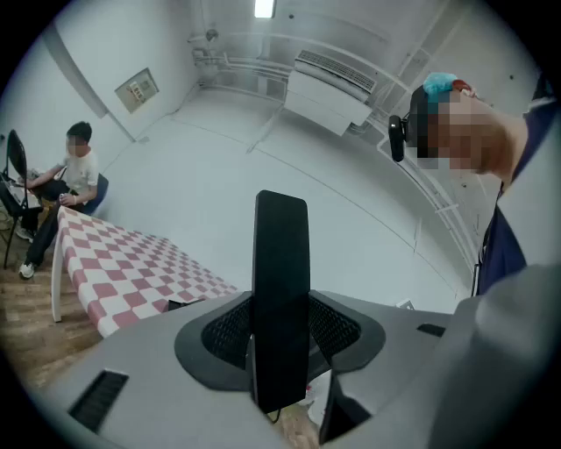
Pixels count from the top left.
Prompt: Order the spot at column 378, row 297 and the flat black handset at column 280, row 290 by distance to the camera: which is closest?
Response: The flat black handset at column 280, row 290.

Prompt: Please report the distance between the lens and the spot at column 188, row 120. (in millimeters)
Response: Approximately 1461 millimeters.

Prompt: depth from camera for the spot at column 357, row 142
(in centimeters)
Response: Approximately 165.6 centimeters.

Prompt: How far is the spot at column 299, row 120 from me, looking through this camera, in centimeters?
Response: Approximately 164.7 centimeters.

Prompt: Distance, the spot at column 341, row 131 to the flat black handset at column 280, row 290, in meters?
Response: Approximately 1.903 meters.

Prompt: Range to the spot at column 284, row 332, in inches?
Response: Approximately 3.6 inches.

